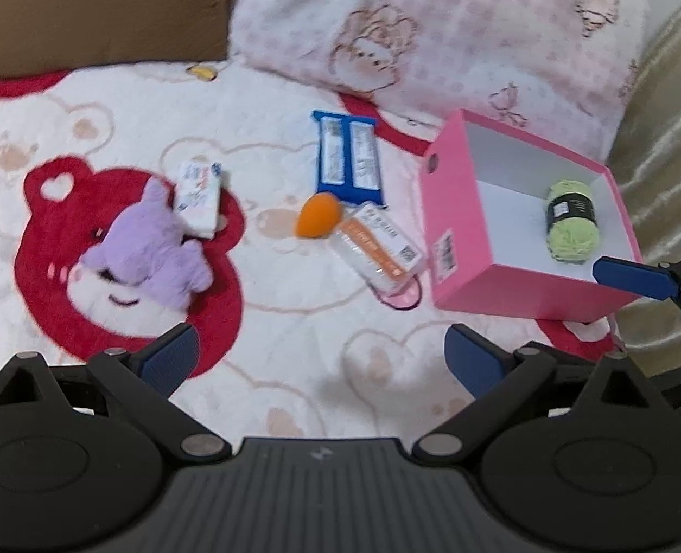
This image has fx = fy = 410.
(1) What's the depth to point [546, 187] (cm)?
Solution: 53.1 centimetres
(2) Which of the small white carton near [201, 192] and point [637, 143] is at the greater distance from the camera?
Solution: point [637, 143]
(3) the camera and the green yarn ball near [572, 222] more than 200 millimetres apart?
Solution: yes
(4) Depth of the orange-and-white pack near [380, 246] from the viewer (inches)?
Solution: 15.8 inches
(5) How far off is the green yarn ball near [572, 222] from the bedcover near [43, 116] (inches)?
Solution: 26.4 inches
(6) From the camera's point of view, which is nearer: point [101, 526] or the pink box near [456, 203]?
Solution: point [101, 526]
